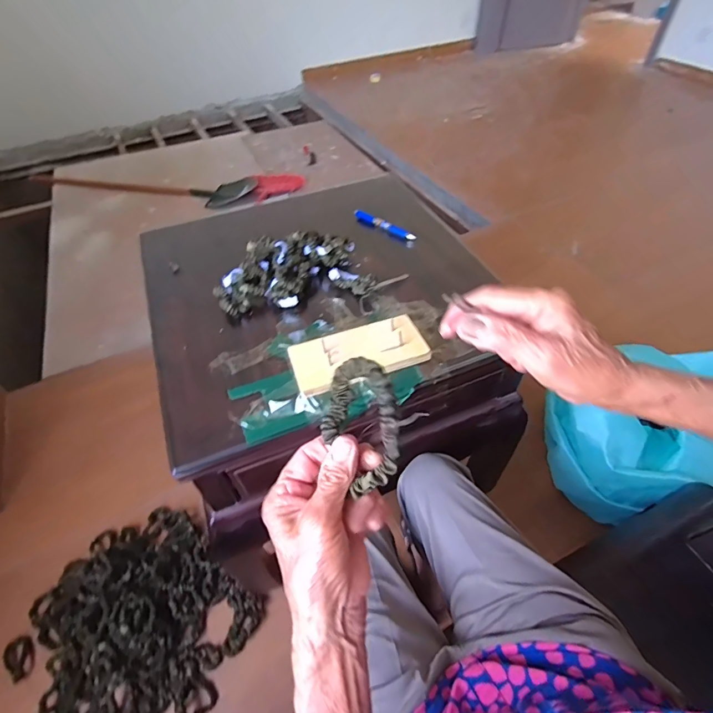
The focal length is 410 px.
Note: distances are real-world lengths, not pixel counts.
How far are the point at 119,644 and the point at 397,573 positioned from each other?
0.693 meters

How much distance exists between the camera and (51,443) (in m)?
1.263

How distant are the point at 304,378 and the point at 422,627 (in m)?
0.341

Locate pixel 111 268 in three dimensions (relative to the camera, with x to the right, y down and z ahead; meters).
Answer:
(-1.221, -0.438, 2.042)

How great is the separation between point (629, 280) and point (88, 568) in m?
2.107

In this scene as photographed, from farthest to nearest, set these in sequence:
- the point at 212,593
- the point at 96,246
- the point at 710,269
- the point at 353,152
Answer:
the point at 353,152, the point at 96,246, the point at 710,269, the point at 212,593

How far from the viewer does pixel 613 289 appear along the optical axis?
176.7cm

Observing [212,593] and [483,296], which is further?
[212,593]

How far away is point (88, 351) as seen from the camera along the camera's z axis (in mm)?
1803

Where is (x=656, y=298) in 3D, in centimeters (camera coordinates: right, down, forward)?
(126.6, -24.7, 173.3)

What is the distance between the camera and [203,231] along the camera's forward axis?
76.2cm

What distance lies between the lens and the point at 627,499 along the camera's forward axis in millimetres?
942

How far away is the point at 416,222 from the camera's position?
834 mm

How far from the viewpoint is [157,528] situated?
1.057m

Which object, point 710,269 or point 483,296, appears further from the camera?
point 710,269

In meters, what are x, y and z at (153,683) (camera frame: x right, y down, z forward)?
(-0.412, 0.663, 0.831)

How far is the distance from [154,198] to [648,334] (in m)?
2.580

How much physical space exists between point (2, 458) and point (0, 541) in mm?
224

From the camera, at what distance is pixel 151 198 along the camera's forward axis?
2.285 m

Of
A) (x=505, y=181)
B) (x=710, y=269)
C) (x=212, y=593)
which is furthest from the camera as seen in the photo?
(x=505, y=181)

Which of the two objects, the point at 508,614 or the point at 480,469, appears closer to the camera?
the point at 508,614

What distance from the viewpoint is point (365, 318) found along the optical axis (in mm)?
641

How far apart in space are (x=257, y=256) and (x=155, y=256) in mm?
199
